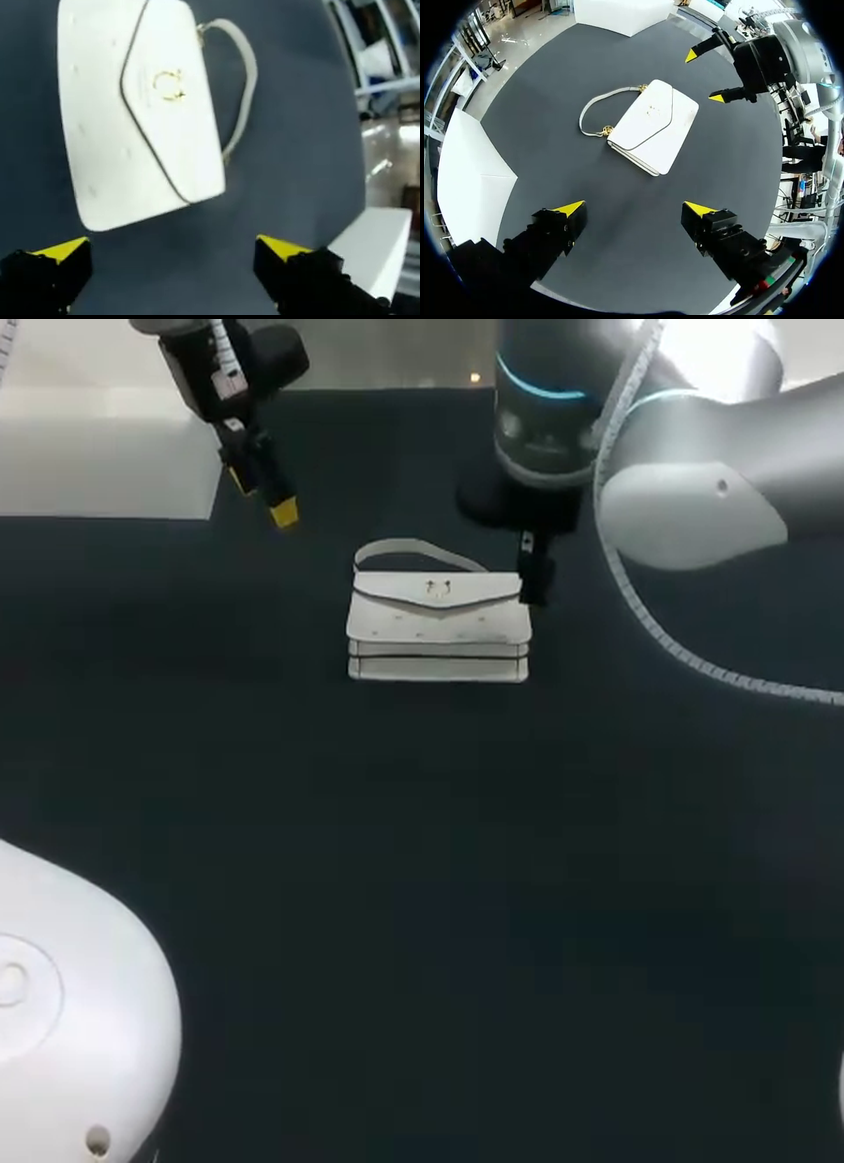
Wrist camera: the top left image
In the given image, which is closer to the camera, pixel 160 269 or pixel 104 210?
pixel 104 210

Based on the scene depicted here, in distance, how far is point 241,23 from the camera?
29.6cm

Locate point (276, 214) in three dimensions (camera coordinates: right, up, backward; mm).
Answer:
(98, -82, -316)

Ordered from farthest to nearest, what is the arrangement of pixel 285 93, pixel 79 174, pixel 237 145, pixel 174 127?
pixel 285 93, pixel 237 145, pixel 174 127, pixel 79 174

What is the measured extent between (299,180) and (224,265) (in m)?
0.17

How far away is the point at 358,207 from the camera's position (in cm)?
47.9

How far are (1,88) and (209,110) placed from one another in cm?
21.1

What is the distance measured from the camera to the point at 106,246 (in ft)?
0.66

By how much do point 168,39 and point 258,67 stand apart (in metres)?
0.17

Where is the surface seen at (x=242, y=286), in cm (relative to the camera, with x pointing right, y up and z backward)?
(5.3, -18.3, -28.8)

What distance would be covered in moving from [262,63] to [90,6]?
0.805ft

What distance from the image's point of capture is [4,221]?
147 millimetres

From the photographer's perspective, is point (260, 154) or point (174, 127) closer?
point (174, 127)

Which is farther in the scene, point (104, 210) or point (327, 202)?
point (327, 202)

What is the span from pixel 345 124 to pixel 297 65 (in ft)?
0.62

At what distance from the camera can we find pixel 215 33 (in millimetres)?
271

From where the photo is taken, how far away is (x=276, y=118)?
0.32m

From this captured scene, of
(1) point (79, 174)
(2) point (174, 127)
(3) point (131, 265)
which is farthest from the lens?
(3) point (131, 265)

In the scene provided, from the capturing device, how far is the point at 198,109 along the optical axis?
0.19 m

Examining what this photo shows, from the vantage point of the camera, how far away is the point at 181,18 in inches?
7.40

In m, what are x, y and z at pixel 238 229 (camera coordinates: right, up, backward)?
(0.038, -0.092, -0.281)

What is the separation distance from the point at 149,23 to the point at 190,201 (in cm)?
15.7

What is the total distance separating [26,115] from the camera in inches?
6.39
